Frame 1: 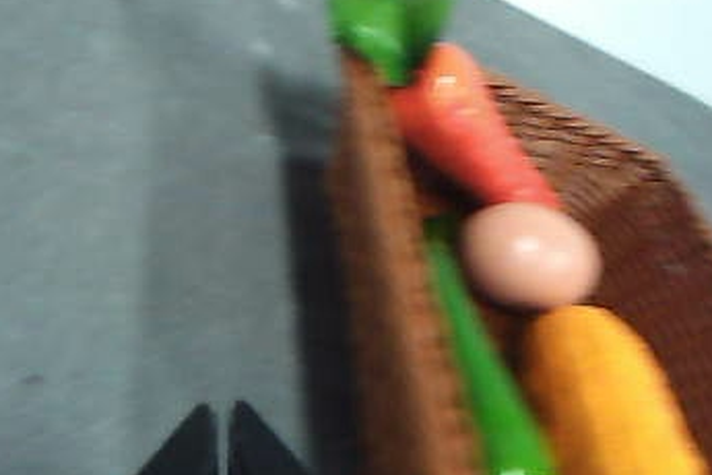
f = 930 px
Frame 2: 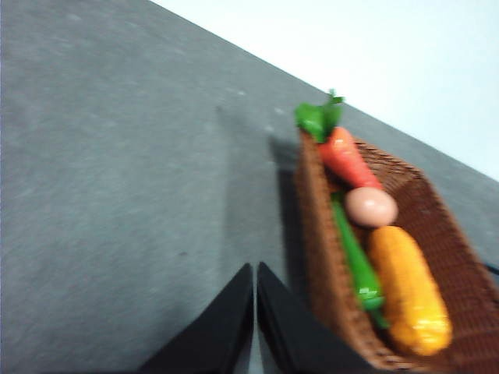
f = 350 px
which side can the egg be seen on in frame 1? right
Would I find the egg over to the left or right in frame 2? right
